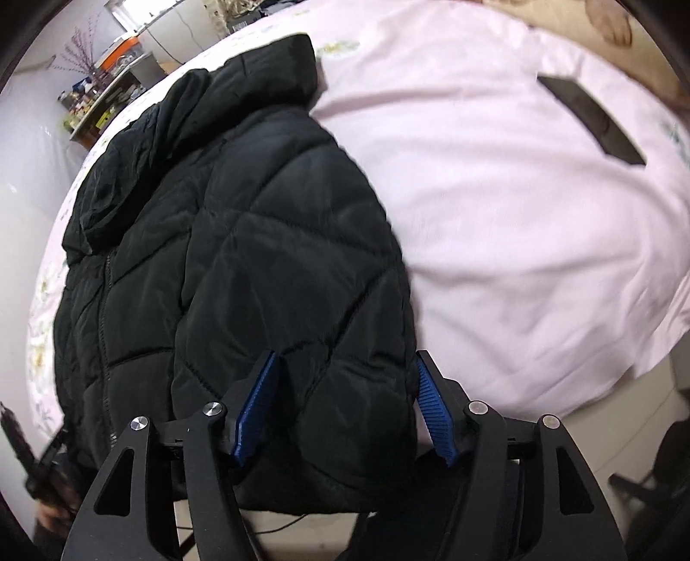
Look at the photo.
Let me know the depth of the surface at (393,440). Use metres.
Looks like 0.091 m.

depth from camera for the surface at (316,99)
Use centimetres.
Roughly 23.0 cm from the viewpoint.

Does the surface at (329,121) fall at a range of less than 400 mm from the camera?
Yes.

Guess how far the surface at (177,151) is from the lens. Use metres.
That's 0.225 m.

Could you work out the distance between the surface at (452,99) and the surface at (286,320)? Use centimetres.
~25.0 cm

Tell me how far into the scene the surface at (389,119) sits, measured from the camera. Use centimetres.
About 19.5 cm.

